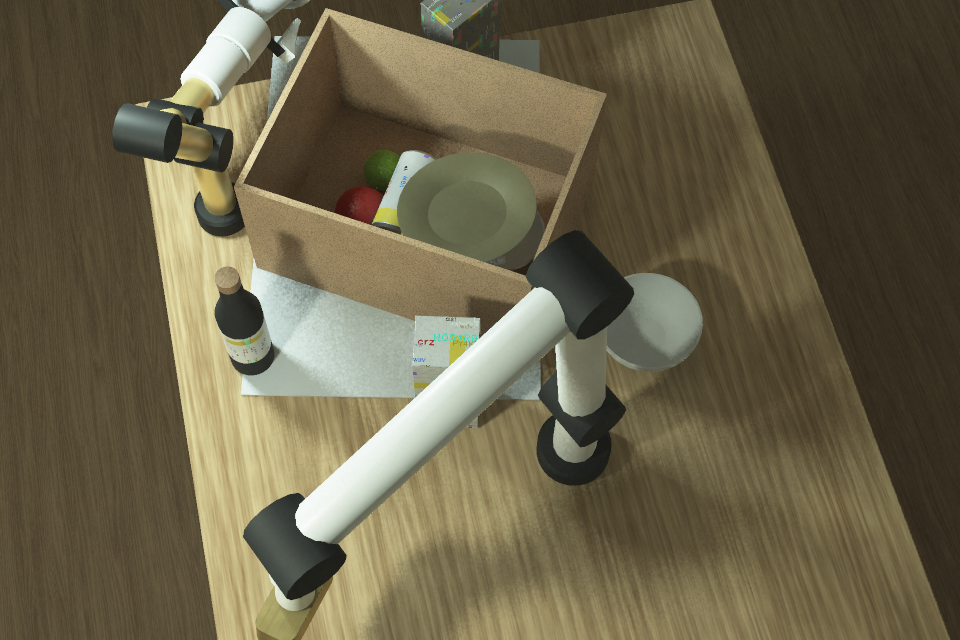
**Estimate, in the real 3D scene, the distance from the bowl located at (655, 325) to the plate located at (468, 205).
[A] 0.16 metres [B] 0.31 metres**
B

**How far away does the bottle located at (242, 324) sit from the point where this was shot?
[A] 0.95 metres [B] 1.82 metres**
B

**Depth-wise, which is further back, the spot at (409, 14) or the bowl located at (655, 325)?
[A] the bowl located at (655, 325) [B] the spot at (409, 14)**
B

